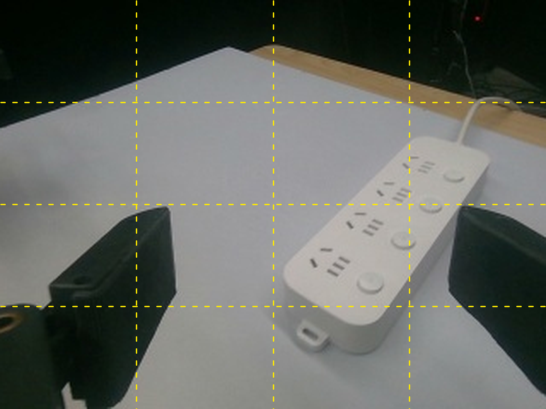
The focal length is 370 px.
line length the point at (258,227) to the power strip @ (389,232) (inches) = 4.2
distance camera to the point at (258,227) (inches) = 11.8
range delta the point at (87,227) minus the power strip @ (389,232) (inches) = 3.3
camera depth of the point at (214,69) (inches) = 22.7
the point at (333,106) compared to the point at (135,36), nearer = point at (333,106)
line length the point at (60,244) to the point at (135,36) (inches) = 21.5
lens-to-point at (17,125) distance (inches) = 19.7
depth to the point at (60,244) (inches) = 12.2
